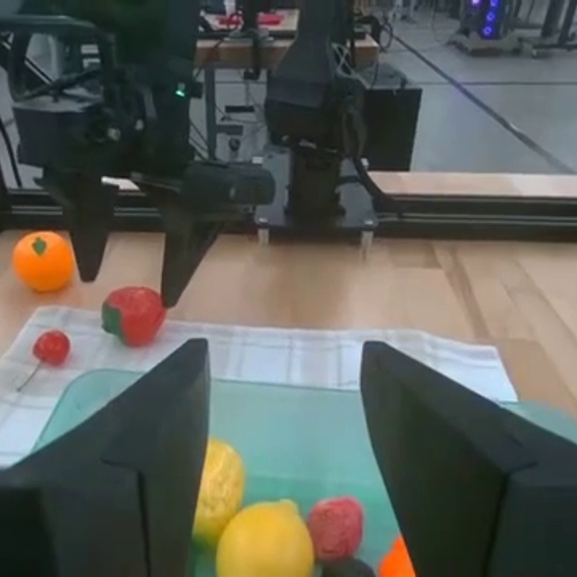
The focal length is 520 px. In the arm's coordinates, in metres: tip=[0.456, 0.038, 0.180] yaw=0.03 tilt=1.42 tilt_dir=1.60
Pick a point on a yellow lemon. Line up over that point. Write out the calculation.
Yellow lemon: at (265, 547)
Where the gripper would land: below the image
Offset right in the image ≈ -0.003 m
Offset up in the image ≈ 0.057 m
Image right, in the arm's axes = (cos(yaw), sin(yaw)) = (cos(0.03), sin(0.03)) = (1.000, 0.030)
Image up, in the arm's axes = (-sin(yaw), cos(yaw)) = (-0.030, 1.000)
Move = offset right × image right + offset up × image up = -0.003 × (1.000, 0.030) + 0.057 × (-0.030, 1.000) = (-0.005, 0.057) m
Target = tip + move = (0.456, 0.038) + (-0.005, 0.057) = (0.451, 0.095) m
Length of the move = √((-0.005)² + 0.057²) = 0.057 m
Lined up before moving (within 0.02 m)? 0.057 ≥ 0.02, so no
